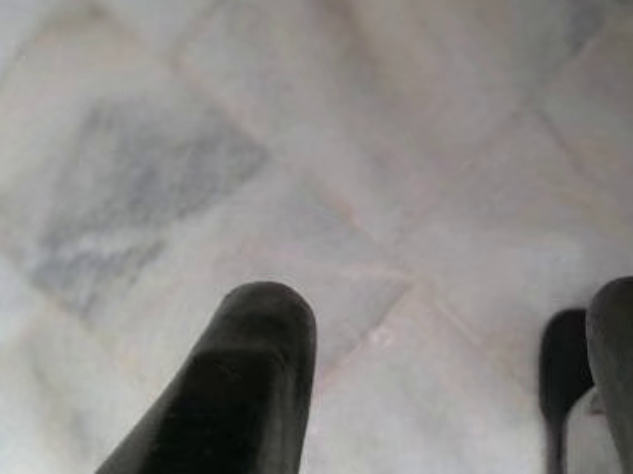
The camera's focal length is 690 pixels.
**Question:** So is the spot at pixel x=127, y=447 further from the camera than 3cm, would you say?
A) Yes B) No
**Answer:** A

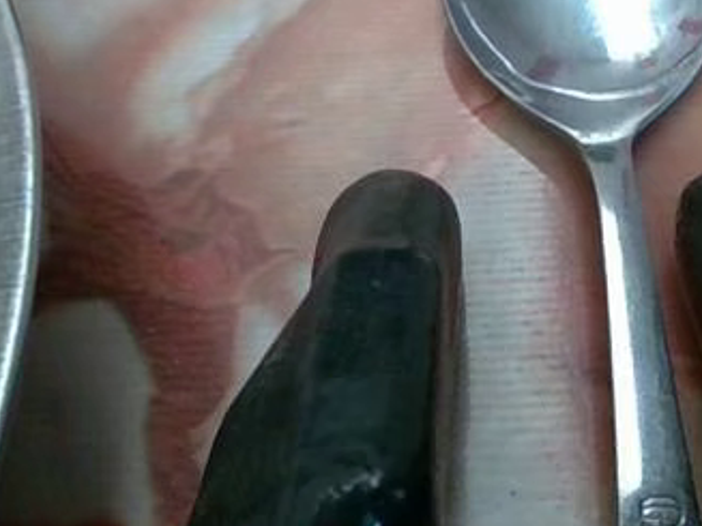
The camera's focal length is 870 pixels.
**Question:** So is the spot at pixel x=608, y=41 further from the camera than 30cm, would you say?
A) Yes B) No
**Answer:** B

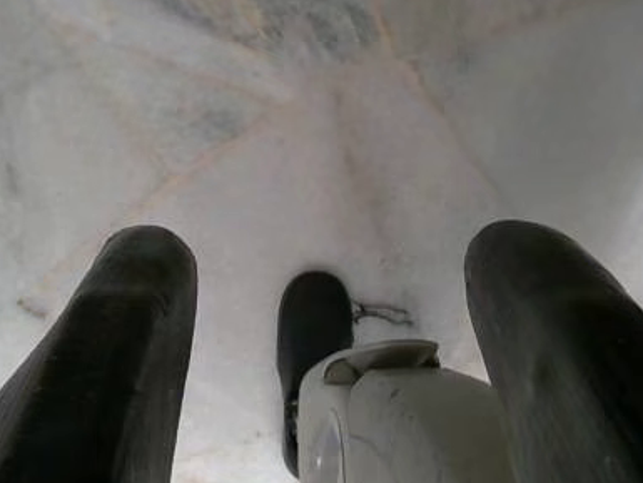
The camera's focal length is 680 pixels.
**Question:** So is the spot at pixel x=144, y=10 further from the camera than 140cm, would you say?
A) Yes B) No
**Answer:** B

